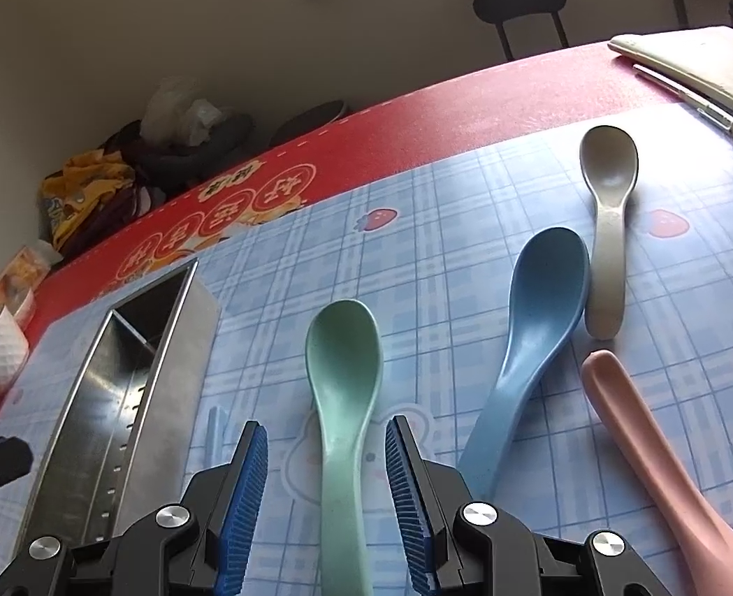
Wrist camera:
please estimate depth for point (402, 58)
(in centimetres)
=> 104.8 centimetres.
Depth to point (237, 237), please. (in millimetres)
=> 372 millimetres.
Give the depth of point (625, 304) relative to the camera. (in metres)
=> 0.162 metres.
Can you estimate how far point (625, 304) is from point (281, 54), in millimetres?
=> 1177 millimetres.
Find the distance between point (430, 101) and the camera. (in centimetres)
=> 42.0 centimetres.
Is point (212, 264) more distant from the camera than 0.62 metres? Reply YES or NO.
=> NO.
